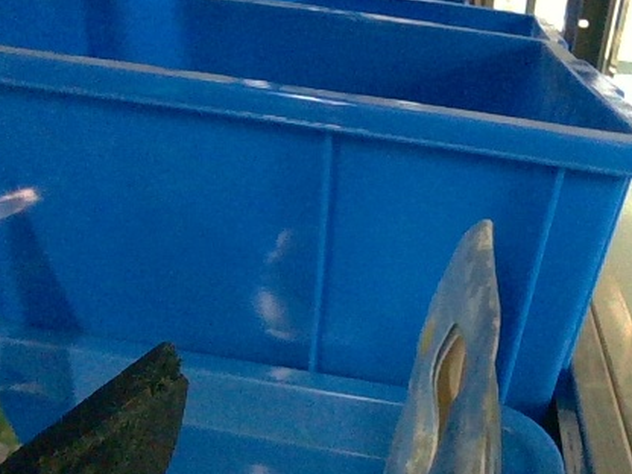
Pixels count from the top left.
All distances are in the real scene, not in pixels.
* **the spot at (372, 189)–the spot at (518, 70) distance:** 357mm
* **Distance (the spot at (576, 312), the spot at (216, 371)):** 185mm
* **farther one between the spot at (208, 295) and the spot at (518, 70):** The spot at (518, 70)
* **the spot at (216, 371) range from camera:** 326mm
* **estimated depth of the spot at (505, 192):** 260mm
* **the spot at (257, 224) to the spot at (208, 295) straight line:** 52mm
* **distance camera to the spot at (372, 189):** 273mm
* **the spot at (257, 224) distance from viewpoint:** 295mm
